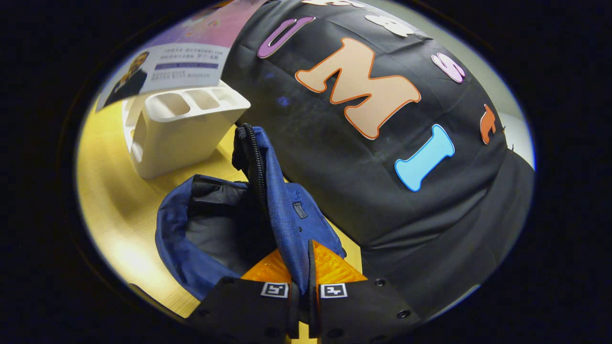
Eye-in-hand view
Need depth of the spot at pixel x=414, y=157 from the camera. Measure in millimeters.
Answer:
461 millimeters.
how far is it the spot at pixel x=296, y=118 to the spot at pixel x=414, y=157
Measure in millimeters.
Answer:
462 millimeters.
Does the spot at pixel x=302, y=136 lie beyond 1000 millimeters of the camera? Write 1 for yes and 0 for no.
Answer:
0
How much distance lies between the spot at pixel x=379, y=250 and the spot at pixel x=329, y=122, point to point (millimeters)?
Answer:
699 millimeters.
